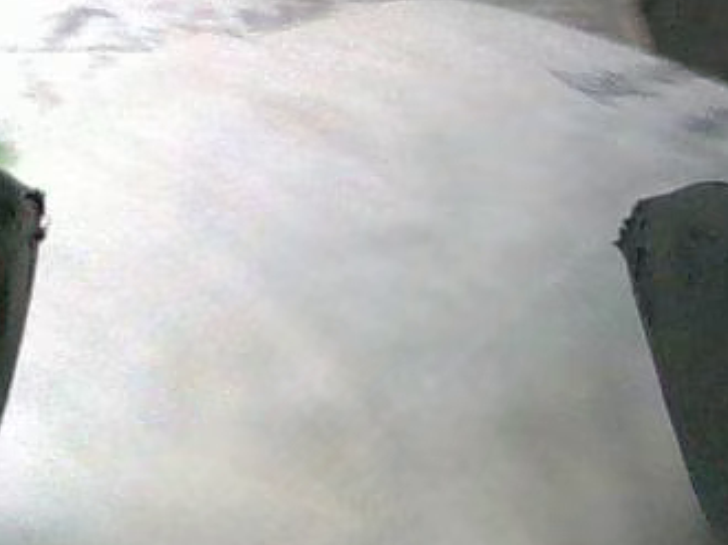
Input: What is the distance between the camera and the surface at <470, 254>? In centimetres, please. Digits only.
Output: 29.0
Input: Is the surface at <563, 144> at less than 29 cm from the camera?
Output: nope
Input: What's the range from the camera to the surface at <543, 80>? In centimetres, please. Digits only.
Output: 40.3
